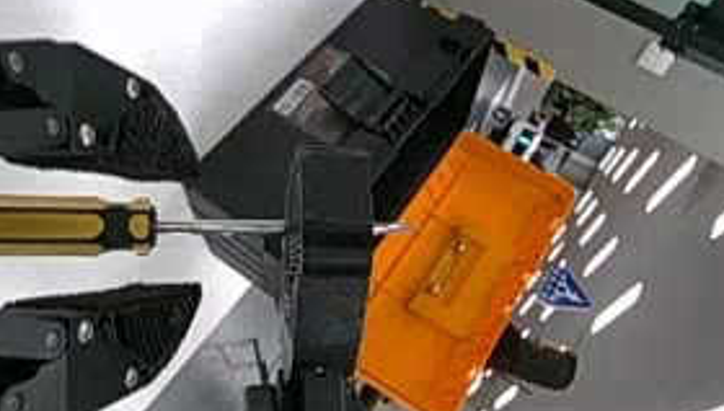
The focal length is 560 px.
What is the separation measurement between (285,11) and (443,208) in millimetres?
348

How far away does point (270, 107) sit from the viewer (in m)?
0.551

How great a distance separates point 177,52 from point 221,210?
0.451 ft

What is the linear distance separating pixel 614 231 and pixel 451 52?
8278 millimetres

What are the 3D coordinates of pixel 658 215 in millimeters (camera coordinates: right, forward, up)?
(3633, 6758, -127)

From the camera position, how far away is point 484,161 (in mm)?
786

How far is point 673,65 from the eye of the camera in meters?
2.357

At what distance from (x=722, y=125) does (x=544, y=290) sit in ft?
10.084

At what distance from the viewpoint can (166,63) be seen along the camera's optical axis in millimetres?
418

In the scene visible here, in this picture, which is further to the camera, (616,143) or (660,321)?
(616,143)

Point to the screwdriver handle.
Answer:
(11, 226)

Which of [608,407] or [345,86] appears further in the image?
[608,407]

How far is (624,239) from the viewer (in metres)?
7.451

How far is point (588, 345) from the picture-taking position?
654.8 centimetres

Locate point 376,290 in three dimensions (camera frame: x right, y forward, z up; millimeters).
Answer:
(18, 686, -105)

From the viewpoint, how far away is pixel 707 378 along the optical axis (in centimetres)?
377.2

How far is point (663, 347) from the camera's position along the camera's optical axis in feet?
15.395

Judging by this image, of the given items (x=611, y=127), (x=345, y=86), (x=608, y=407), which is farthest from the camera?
(x=611, y=127)
